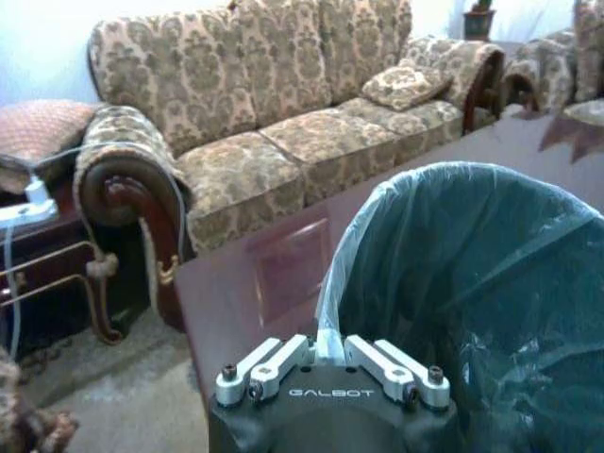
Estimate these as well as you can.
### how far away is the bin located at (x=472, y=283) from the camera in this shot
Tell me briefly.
Close to 0.30 meters.

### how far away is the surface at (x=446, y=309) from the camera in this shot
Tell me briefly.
Close to 0.32 meters.

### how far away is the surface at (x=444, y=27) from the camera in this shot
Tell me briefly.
Close to 2.82 meters.

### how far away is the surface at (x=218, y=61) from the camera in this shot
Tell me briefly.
Close to 1.71 meters.

